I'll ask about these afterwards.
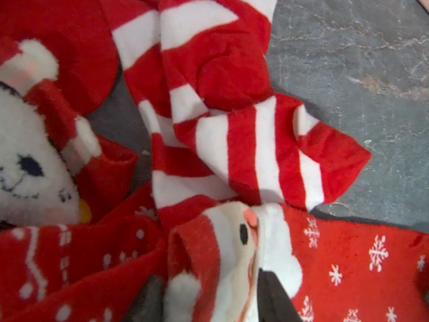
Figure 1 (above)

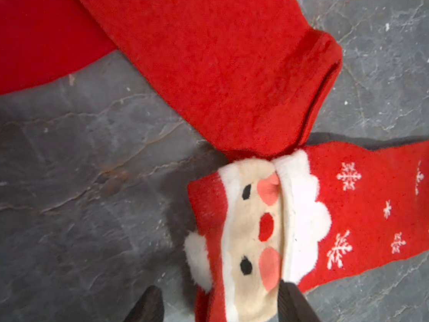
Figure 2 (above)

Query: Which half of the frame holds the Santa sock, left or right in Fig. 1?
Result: right
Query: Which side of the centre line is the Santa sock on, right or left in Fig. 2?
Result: right
